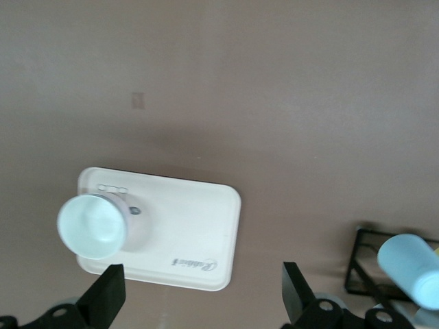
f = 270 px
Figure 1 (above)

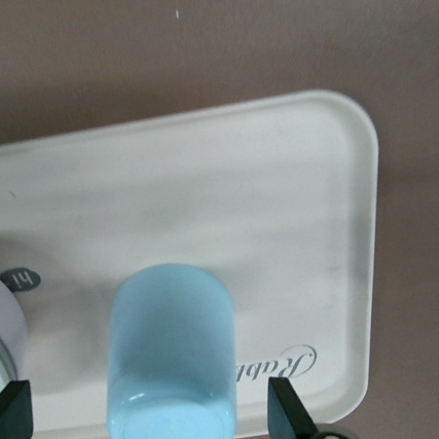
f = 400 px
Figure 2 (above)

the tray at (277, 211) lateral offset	Right: 6 cm.
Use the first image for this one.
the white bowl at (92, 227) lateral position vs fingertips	Left: 24 cm.
